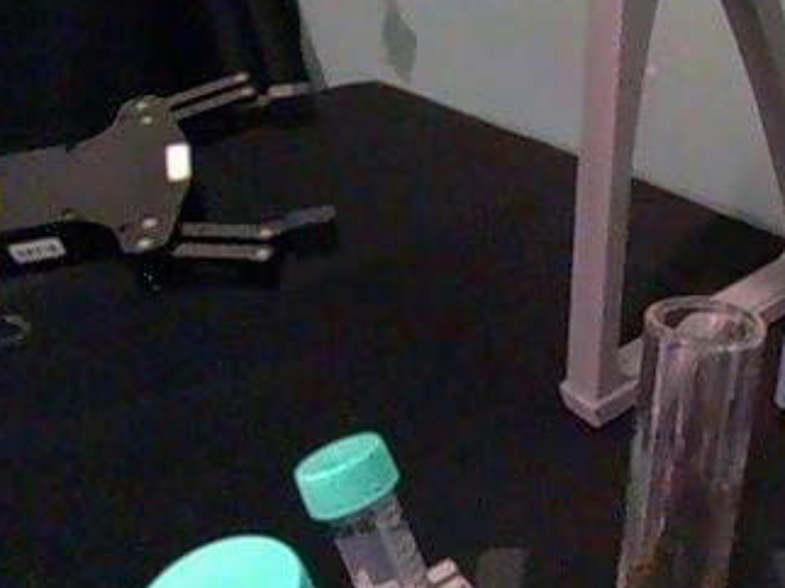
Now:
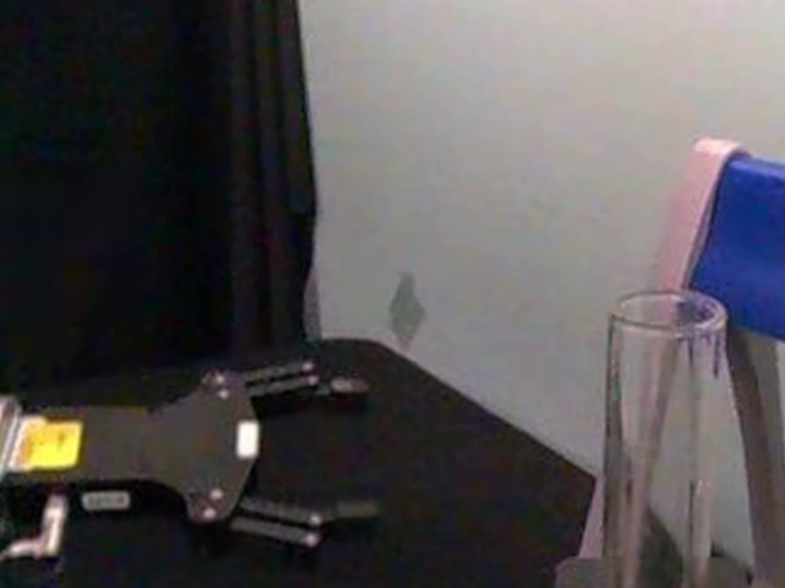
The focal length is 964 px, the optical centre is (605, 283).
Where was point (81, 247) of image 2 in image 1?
[53, 36]
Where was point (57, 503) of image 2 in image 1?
out of view
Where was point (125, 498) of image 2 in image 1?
[57, 245]
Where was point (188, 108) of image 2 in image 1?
out of view
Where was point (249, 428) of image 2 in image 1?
[179, 151]
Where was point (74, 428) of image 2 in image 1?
out of view
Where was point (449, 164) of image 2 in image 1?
out of view
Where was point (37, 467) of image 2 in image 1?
out of view
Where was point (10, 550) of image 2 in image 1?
out of view
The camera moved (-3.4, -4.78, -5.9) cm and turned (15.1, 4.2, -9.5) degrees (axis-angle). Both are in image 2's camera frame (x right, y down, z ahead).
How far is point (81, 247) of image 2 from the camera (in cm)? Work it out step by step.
Match in image 1: (53, 36)
Lens distortion: small
With the camera's turn undone = (53, 36) rotated by (-15.1, -4.2, 9.5) degrees = (11, 197)
Parallax in x = 11 - 81 = -70 px
Pixels from centre = 11 - 605 = -594 px
Depth = (focal length * move right - pixels from centre * move ahead) / parallax = (964 * (-3.4) - (-594) * (-5.9)) / (-70) = (-3277.6 - 3504.6) / (-70) = -6782.2 / (-70) = 96.9 cm
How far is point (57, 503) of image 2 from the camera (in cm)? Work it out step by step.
Match in image 1: out of view, so can't triangulate
Estimated depth ~ 38.7 cm
